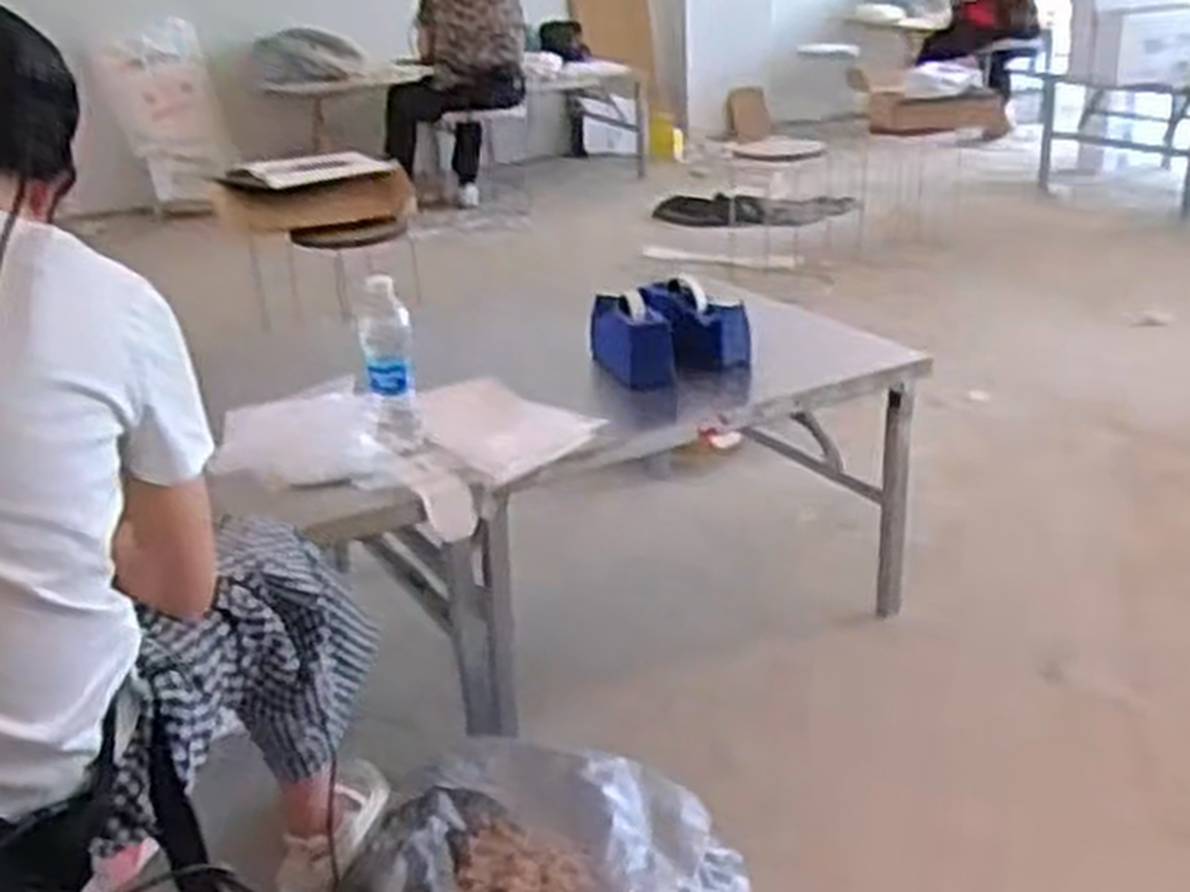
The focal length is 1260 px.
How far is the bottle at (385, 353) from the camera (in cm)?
161.8
